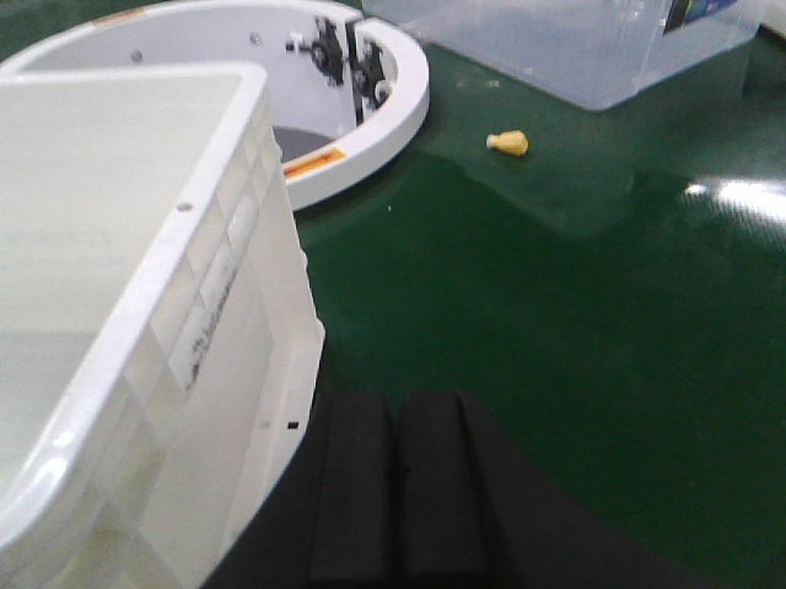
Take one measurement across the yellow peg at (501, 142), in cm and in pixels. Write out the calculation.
True span ≈ 4.5 cm
Edges: (486, 142), (528, 142)
Apparent span = 528 - 486 = 42 px
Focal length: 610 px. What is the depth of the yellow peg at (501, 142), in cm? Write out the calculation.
Depth = focal length · true span / apparent span = 610 · 4.5 / 42 = 65.4 cm
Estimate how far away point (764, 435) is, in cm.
39.6
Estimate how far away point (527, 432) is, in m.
0.40
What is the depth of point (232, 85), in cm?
34.1
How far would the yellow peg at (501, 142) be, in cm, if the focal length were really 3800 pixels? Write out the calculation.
Depth = focal length · true span / apparent span = 3800 · 4.5 / 42 = 407.1 cm
